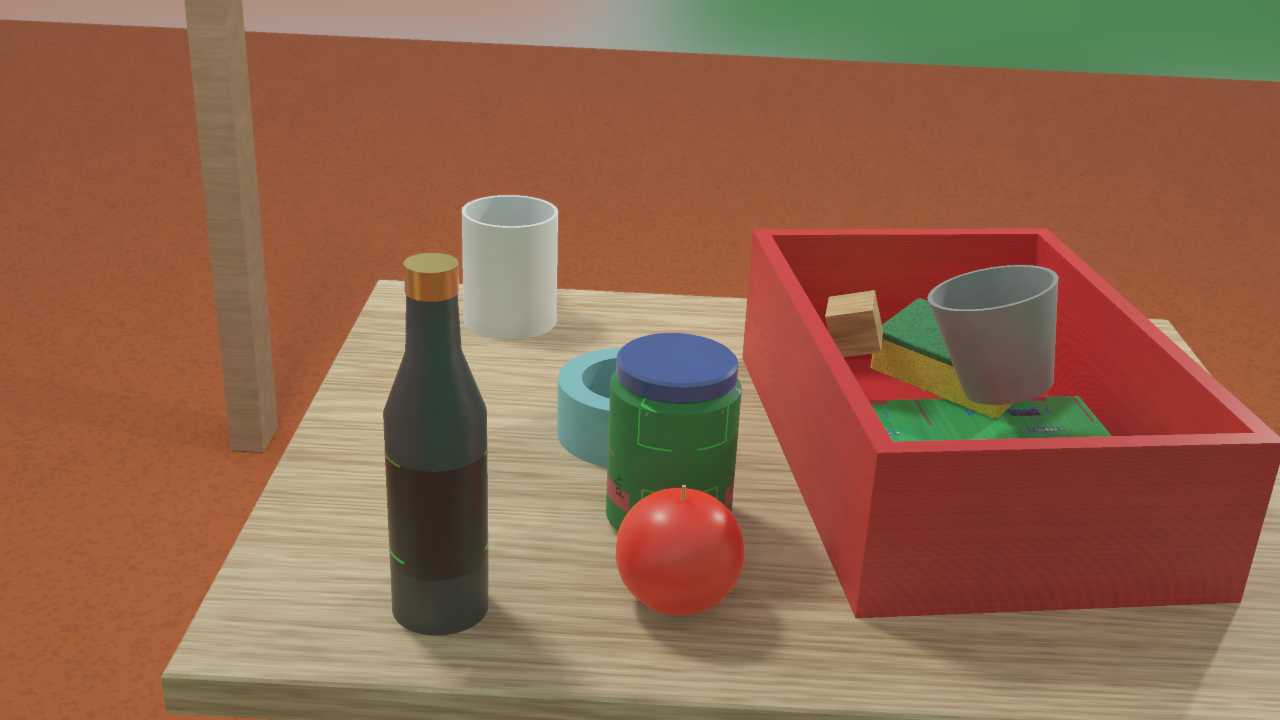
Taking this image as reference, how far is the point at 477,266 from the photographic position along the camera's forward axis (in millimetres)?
1189

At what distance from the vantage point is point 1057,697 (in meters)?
0.795

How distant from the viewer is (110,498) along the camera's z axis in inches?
89.53

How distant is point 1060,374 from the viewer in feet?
3.690

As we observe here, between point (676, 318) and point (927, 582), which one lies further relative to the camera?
point (676, 318)

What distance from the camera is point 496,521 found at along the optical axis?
37.06 inches

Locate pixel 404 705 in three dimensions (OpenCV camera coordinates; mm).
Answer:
(-136, 200, 784)

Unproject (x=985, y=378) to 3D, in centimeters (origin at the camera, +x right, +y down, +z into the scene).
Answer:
(23.9, 1.3, 93.9)

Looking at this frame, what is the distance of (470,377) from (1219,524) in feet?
1.576

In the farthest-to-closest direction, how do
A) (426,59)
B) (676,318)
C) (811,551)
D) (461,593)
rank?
(426,59) → (676,318) → (811,551) → (461,593)

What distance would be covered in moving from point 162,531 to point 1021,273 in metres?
1.639

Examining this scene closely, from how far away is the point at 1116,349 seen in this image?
1.027m

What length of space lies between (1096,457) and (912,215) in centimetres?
298.9

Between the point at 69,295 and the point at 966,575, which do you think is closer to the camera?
the point at 966,575

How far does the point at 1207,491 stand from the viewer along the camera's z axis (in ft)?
2.779

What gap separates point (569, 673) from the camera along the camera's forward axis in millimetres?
797

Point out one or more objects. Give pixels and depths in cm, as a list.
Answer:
- bottle (436,463): 77.2 cm
- cube (855,323): 101.0 cm

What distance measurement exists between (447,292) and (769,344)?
0.401m
